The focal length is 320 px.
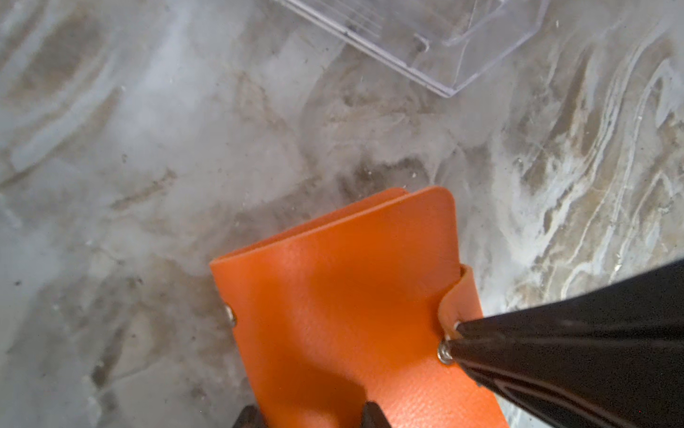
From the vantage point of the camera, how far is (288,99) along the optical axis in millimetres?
101

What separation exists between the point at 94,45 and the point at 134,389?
8.7 cm

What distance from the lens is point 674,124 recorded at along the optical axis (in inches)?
7.03

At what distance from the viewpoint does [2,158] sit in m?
0.072

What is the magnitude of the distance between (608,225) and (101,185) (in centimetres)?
20.1

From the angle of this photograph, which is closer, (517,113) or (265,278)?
(265,278)

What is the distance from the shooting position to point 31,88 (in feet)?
0.246

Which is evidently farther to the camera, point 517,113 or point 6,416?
point 517,113

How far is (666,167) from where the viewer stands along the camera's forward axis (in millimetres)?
175

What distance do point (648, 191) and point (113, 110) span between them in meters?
0.225

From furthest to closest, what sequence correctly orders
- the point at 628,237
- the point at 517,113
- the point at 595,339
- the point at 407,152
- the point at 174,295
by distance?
1. the point at 628,237
2. the point at 517,113
3. the point at 407,152
4. the point at 174,295
5. the point at 595,339

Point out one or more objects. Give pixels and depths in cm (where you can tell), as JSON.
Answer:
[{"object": "orange card holder", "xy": [342, 299], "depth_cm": 8.7}, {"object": "clear acrylic stand", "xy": [401, 10]}]

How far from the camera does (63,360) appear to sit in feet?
0.242

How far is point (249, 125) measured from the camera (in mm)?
96

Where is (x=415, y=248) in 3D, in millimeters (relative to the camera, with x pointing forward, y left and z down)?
(96, -21, 10)

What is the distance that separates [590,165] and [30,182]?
0.667 feet

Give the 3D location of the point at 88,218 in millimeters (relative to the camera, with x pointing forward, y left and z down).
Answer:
(78, 67, 1)

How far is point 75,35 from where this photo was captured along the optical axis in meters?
0.080
